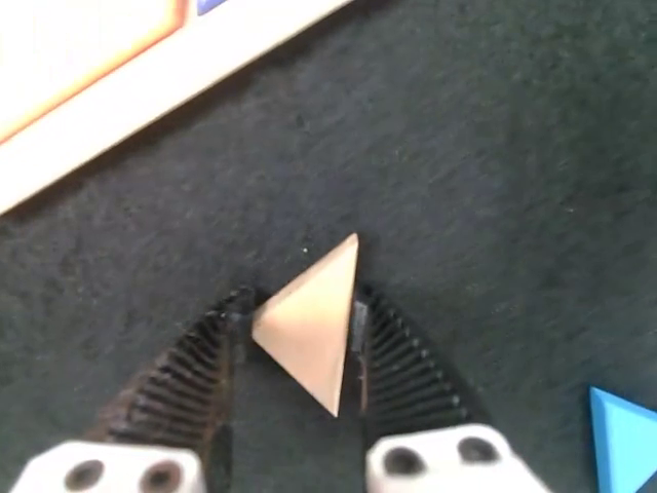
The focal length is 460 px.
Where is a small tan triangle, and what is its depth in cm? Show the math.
Location: (308, 329)
Edges: (254, 313), (348, 325)
Span in pixels = √((348 − 254)² + (325 − 313)²) = 95 px
Physical span ≈ 2.4 cm
Distance from the camera = focal length × physical span ÷ span in pixels = 460 × 2.4 ÷ 95 = 11.6 cm
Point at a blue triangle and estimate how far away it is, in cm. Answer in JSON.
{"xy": [627, 432], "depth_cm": 14.2}
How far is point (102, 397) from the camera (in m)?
0.130
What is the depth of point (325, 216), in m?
0.116
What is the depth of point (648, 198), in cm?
12.1
